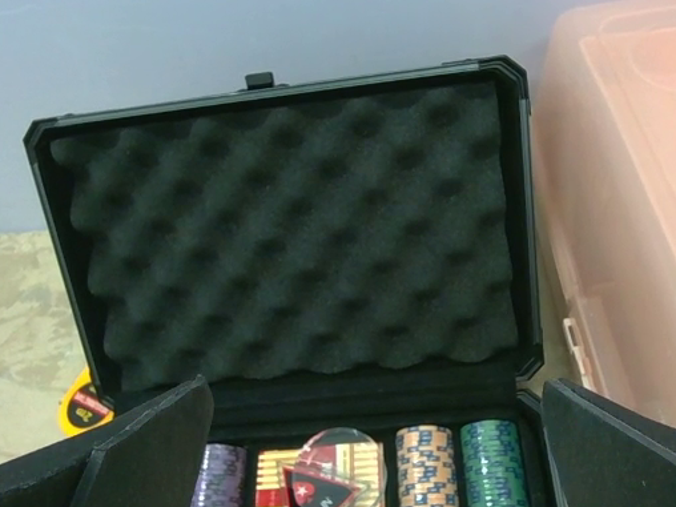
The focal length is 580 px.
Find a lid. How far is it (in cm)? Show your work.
Position in the image: (290, 222)
Edges: (63, 269), (532, 217)
Size in pixels = √((532 − 63)² + (269 − 217)²) = 472 px
True size ≈ 31.8 cm
Distance = focal length × true size / size in pixels = 580 × 31.8 / 472 = 39.1 cm
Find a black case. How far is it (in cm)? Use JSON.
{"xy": [443, 390], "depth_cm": 40.3}
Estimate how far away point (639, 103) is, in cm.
32.1
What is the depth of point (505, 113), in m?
0.362
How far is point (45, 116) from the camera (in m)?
0.482
